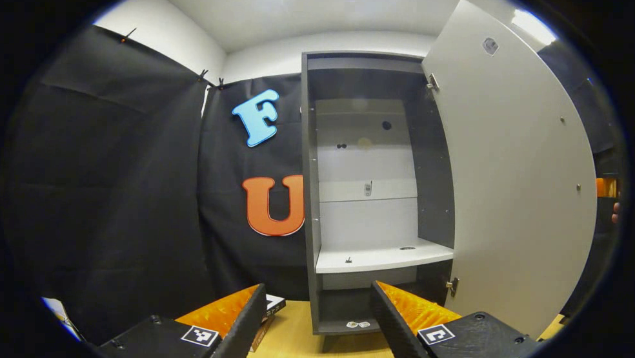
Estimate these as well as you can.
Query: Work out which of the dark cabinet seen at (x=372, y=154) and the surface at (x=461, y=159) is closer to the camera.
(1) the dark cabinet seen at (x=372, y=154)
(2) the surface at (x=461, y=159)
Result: 2
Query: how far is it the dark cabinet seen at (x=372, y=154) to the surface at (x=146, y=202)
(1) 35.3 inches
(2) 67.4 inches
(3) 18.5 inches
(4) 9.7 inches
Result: 1
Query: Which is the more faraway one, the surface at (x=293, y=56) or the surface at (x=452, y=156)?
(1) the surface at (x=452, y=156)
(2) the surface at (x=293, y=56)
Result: 2
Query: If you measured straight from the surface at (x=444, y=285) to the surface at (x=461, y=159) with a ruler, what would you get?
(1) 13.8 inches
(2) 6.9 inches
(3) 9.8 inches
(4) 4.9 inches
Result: 1
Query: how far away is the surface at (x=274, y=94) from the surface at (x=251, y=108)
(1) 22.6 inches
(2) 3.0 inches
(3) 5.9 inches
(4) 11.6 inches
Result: 3
